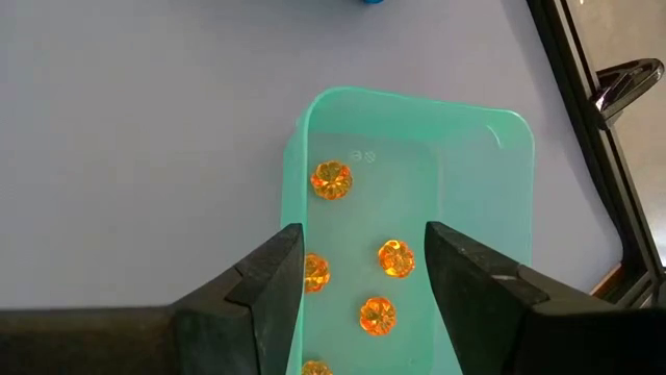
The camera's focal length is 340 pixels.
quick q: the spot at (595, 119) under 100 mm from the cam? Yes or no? No
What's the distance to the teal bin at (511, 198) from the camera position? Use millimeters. Approximately 183 mm
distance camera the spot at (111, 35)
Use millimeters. Approximately 165 mm
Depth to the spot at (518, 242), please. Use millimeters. Approximately 180 mm
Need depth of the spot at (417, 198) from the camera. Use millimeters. Approximately 223 mm
